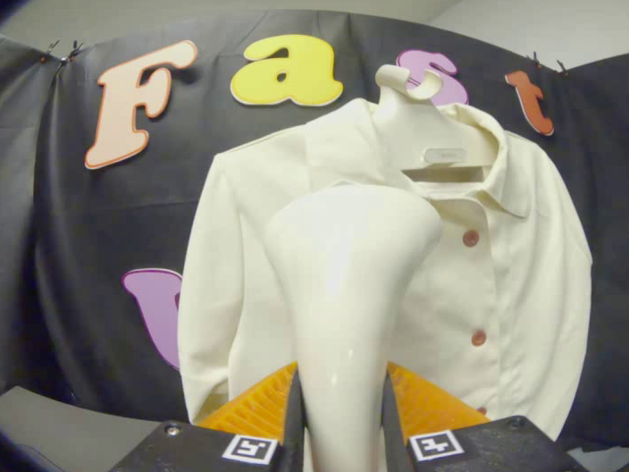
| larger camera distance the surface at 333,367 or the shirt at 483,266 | The shirt at 483,266. |
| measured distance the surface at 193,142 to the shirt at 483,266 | 530 millimetres. |
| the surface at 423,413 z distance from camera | 80 millimetres. |
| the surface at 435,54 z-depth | 580 millimetres. |
